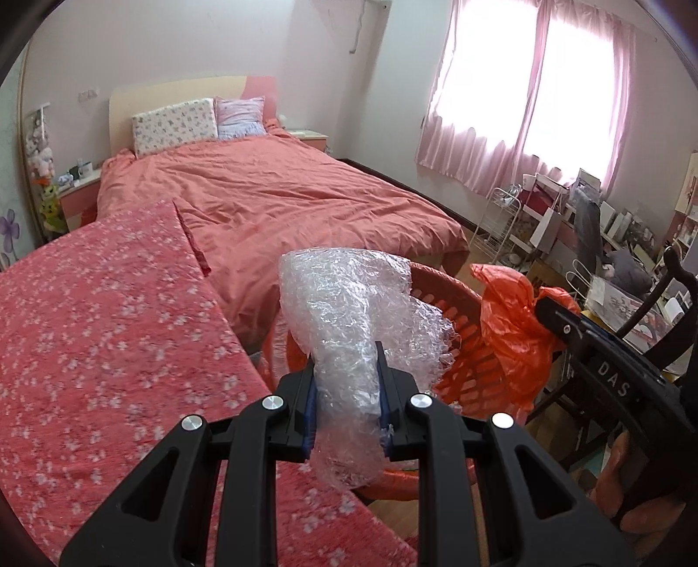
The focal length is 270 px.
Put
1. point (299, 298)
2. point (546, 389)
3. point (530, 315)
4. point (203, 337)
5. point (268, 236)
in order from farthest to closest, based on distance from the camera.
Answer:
point (546, 389) > point (268, 236) > point (203, 337) > point (530, 315) > point (299, 298)

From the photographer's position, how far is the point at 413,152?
2.431 m

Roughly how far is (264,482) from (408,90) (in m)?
2.995

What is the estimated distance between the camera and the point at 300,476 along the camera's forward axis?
0.137 m

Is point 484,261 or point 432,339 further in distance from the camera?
point 484,261

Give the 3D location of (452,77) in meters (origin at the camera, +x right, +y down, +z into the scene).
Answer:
(0.945, -1.882, 1.757)

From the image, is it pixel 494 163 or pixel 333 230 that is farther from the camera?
pixel 494 163

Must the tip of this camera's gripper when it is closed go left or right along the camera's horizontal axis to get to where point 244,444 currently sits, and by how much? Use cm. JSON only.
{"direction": "left", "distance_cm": 2.6}

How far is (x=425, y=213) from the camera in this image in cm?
113.2

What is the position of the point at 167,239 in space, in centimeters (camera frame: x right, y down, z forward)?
(-23.7, -6.1, 29.2)

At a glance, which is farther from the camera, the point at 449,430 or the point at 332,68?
the point at 332,68

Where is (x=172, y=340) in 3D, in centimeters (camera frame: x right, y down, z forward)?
(-14.9, 4.7, 19.1)

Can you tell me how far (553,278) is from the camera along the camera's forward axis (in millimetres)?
1387

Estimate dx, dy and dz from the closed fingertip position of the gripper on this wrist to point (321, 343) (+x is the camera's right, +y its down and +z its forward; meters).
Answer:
(-0.010, -0.011, -0.025)

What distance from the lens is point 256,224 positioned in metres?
0.824

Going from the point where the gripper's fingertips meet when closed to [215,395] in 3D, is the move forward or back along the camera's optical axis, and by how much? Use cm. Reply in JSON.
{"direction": "forward", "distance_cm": 3.7}

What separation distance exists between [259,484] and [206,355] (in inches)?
6.82

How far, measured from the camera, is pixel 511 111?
1522mm

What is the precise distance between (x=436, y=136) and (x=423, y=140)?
145 millimetres

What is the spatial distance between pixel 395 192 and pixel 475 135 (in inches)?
53.97

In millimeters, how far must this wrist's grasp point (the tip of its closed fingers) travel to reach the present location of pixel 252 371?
99

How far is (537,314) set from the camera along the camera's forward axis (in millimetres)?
147

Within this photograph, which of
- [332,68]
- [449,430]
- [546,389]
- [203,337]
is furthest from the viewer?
[332,68]

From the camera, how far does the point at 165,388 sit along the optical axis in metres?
0.158

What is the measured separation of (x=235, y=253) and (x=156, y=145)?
1.562 metres

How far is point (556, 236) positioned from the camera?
4.318 feet
